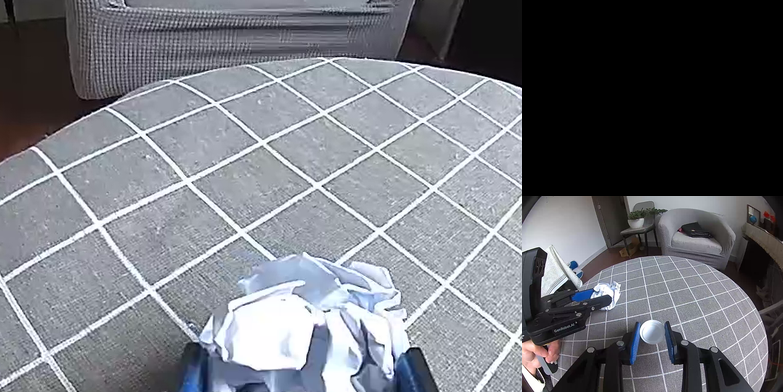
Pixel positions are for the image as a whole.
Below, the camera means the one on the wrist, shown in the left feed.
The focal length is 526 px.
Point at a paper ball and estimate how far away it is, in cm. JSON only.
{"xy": [307, 370], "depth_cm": 11.0}
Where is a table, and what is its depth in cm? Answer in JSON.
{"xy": [103, 241], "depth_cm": 17.2}
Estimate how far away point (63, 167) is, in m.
0.190
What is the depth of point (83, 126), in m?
0.210
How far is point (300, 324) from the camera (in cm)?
11.4
